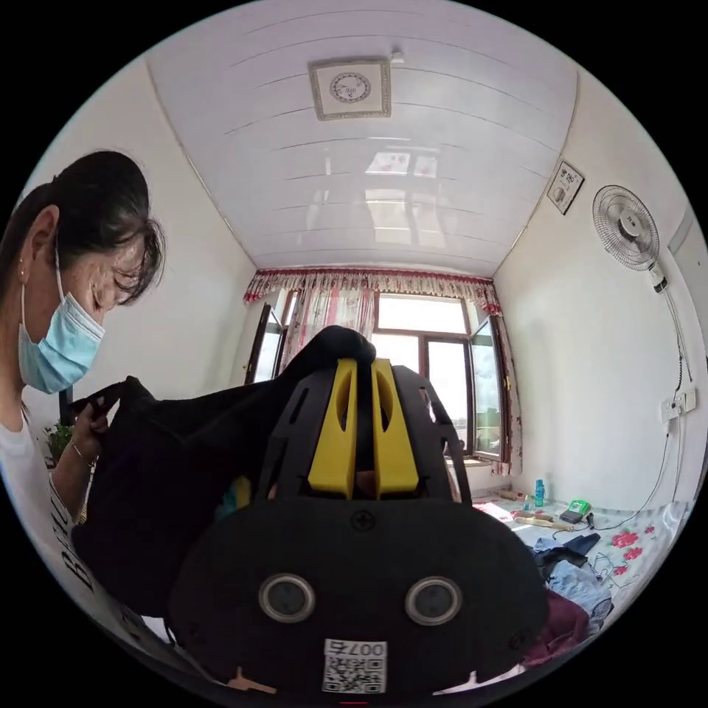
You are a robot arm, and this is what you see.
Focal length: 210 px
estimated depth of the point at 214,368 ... 7.1 feet
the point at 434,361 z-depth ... 8.1 feet
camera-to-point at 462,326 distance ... 8.4 feet
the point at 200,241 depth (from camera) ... 5.4 feet
